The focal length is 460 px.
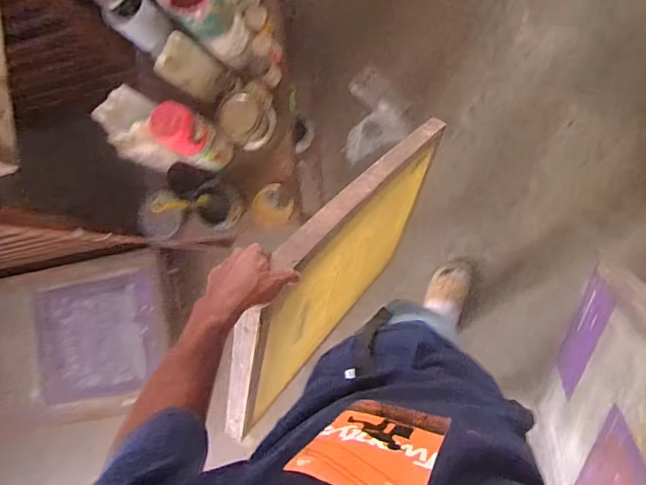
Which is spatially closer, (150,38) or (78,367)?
(150,38)

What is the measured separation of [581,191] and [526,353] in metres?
0.49

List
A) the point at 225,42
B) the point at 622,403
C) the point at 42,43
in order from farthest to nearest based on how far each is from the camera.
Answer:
the point at 42,43
the point at 225,42
the point at 622,403

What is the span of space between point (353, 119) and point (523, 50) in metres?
0.55

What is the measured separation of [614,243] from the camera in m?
1.25

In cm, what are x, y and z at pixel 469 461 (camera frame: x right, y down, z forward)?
(9.8, 14.7, 30.5)

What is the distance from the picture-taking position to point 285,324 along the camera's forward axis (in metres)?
0.74

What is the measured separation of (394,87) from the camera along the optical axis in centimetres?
147.6

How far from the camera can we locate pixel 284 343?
0.79 meters

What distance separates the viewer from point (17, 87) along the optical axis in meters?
1.17

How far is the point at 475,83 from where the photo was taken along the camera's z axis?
140.2cm

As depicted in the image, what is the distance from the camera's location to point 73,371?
1.49 m

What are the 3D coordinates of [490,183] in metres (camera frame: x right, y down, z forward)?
(0.514, -0.180, 1.386)

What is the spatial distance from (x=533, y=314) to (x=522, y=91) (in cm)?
67.2

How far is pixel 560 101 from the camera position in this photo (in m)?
1.35

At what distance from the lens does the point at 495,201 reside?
1382 mm

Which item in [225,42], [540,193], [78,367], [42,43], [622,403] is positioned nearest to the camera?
[622,403]

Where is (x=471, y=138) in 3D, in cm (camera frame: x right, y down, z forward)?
(46.0, -32.1, 140.0)

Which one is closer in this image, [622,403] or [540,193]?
[622,403]

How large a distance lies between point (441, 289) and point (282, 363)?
66.1 centimetres

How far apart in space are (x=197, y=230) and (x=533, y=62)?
1.10 meters

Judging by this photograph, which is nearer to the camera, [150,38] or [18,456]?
[150,38]

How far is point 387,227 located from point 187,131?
0.48 meters
